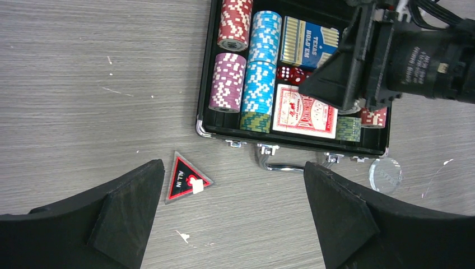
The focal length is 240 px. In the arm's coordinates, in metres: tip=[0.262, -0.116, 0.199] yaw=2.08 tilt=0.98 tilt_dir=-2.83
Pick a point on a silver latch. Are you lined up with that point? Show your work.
Silver latch: pixel (234, 144)
Going straight down, the gripper lands at: (196, 158)
Offset right in the picture ≈ 0.044 m
Offset up in the picture ≈ 0.019 m
Picture right, in the arm's axes = (cos(yaw), sin(yaw)) = (cos(2.08), sin(2.08)) = (-0.487, 0.873)
Picture up, in the arm's axes = (-sin(yaw), cos(yaw)) = (-0.873, -0.487)
Move = offset right × picture right + offset up × picture up = 0.044 × (-0.487, 0.873) + 0.019 × (-0.873, -0.487) = (-0.038, 0.029) m
Target = tip + move = (0.262, -0.116) + (-0.038, 0.029) = (0.224, -0.087) m
Distance to move = √((-0.038)² + 0.029²) = 0.048 m
Lined up (within 0.02 m)? 0.048 ≥ 0.02, so no
